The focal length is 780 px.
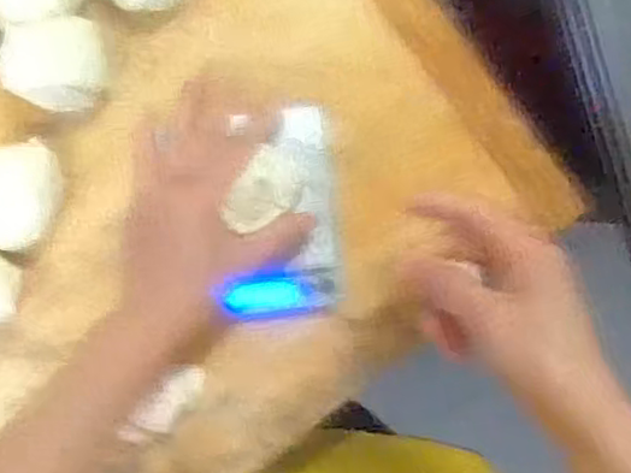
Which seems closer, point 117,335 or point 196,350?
point 117,335

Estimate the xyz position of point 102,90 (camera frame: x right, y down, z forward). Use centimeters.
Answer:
(-12.9, -8.9, 47.0)

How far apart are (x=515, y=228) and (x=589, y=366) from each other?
7.4cm

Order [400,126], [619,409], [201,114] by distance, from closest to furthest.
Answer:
[619,409] → [201,114] → [400,126]

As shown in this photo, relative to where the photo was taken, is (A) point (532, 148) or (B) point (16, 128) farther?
(A) point (532, 148)

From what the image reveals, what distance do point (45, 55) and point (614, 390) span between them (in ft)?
1.156

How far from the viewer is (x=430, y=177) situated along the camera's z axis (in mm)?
518

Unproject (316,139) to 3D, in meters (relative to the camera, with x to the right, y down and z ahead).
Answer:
(0.000, -0.060, 0.485)

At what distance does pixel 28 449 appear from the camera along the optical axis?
0.343 m

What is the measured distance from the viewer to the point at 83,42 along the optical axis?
457 millimetres

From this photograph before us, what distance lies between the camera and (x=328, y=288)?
1.648 ft

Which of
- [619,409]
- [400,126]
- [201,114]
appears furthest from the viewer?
[400,126]

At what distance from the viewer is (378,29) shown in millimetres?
506

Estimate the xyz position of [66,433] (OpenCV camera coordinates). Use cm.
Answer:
(-11.7, 9.3, 35.8)

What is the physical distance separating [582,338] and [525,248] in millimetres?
50

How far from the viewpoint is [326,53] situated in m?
0.500

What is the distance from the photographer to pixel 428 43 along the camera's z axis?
51.2cm

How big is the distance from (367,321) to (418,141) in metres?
0.121

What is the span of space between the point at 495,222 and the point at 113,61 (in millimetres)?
245

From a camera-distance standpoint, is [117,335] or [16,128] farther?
[16,128]

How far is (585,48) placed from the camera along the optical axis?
1.768ft

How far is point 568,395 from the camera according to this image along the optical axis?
1.249ft

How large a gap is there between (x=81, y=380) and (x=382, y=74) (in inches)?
10.66
